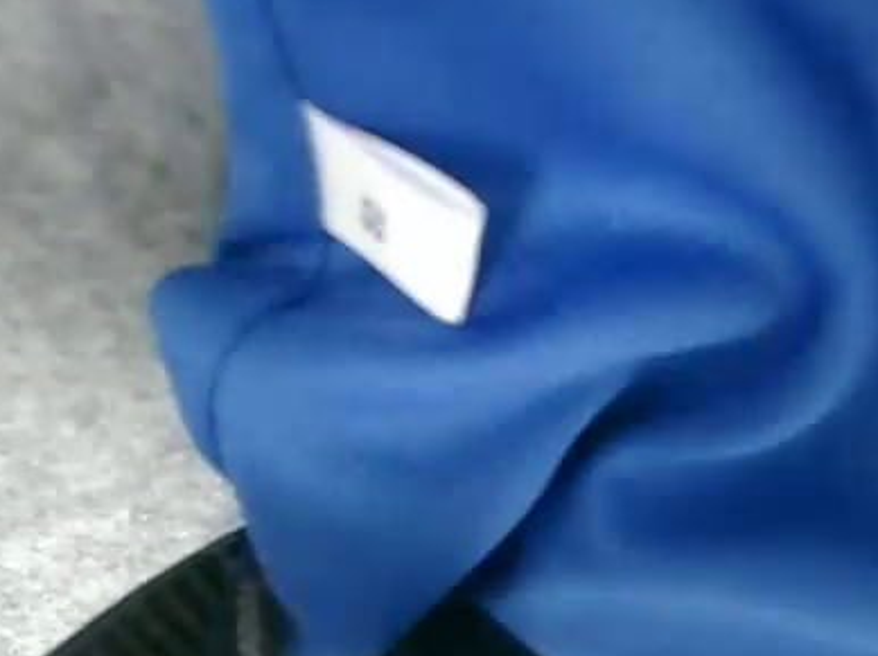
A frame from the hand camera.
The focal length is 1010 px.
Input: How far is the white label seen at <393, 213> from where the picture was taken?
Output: approx. 8.7 centimeters
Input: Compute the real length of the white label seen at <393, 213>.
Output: approx. 1.8 centimeters
